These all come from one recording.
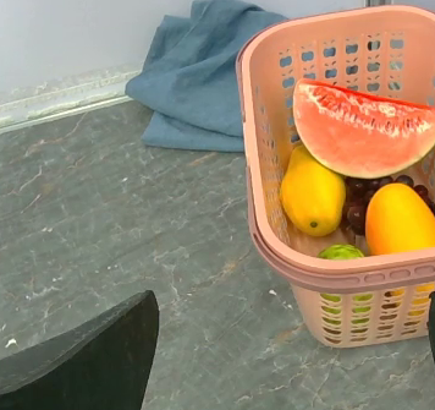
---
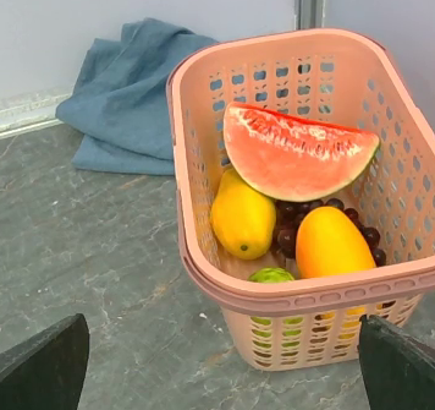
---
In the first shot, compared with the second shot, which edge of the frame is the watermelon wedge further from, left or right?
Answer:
left
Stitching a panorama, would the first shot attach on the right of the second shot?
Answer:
no
